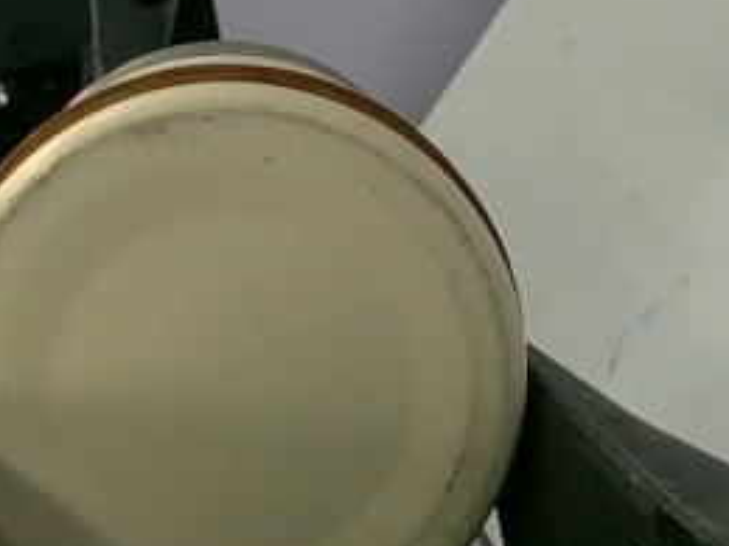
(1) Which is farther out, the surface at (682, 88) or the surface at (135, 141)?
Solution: The surface at (682, 88) lies farther out.
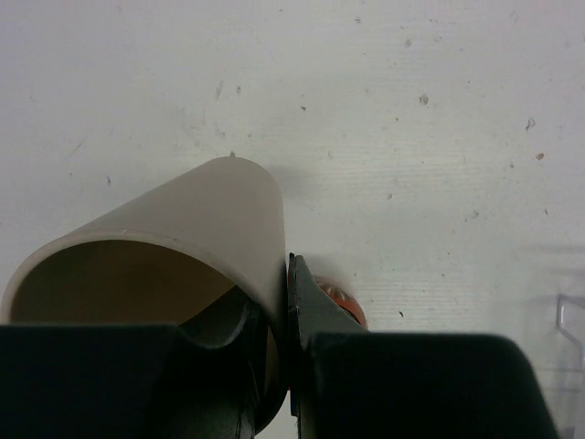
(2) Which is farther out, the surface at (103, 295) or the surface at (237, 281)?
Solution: The surface at (103, 295) lies farther out.
